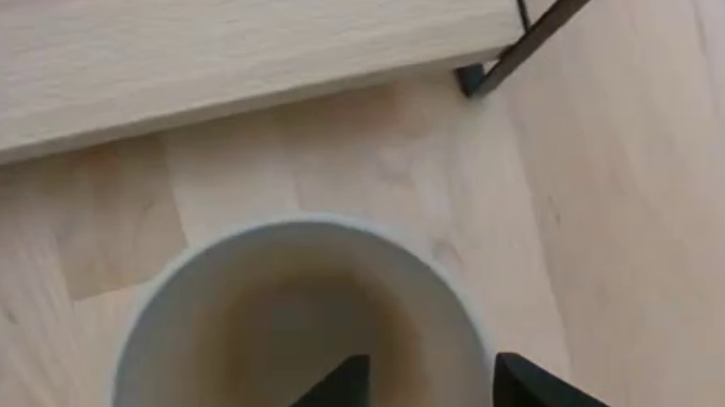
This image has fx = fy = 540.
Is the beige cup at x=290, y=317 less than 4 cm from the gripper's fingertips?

No

